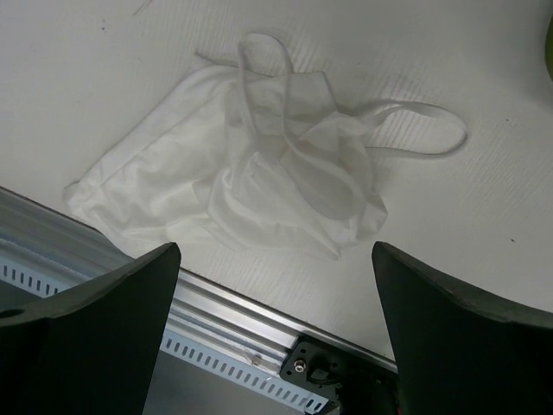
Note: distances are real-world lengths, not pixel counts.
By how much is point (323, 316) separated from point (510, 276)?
19.3 centimetres

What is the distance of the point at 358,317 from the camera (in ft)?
1.226

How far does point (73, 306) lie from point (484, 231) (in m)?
0.340

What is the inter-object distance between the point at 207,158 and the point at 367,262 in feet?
0.625

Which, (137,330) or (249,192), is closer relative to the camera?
(137,330)

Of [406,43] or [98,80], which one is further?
[98,80]

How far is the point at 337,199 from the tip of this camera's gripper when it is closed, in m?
0.115

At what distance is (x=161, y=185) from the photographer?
34.0cm

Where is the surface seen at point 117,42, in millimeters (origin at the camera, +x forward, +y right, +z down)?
(294, -141, -149)

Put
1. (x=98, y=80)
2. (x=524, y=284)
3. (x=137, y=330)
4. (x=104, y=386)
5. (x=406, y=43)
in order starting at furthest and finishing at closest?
1. (x=524, y=284)
2. (x=98, y=80)
3. (x=406, y=43)
4. (x=137, y=330)
5. (x=104, y=386)

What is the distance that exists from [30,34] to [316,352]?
1.404 ft

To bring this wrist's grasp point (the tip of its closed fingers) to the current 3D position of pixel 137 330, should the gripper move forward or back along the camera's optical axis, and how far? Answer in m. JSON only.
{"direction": "back", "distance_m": 0.041}

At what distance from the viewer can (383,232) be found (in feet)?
1.084

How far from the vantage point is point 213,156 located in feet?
1.051

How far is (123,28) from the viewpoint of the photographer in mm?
289

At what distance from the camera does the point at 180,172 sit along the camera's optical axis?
0.332 m

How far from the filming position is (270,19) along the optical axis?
27.0cm

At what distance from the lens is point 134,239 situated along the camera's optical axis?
37.0cm

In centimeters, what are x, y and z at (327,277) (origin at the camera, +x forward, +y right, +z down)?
(35.8, 5.3, 6.9)

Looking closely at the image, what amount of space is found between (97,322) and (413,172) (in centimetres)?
28.1

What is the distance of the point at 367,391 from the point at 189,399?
0.246 metres

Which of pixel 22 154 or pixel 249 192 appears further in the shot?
pixel 22 154

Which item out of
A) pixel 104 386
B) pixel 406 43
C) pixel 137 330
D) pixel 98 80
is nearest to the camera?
pixel 104 386

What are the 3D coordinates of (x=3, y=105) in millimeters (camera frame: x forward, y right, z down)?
(333, -273, -107)

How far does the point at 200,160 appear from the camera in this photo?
324 mm

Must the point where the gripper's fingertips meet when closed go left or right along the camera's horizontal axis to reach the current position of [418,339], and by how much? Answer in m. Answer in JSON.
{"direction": "right", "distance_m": 0.045}

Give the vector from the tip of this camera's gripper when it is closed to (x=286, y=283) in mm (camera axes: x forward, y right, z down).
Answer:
(217, 11, 60)
